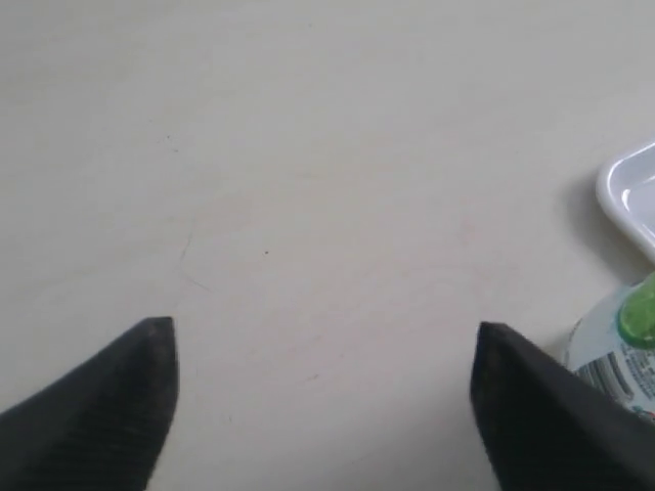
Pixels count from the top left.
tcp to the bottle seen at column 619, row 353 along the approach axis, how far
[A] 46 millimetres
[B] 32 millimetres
A
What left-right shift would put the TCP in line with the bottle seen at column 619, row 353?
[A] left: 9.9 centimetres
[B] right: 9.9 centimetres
B
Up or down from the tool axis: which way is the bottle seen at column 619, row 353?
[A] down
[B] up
A
